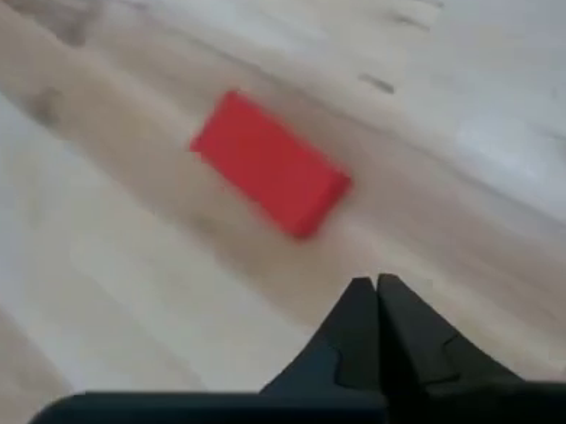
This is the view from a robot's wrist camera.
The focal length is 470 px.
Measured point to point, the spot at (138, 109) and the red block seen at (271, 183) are 3.7 in apart.
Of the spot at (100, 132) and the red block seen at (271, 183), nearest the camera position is the red block seen at (271, 183).
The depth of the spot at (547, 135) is 6.0 in.
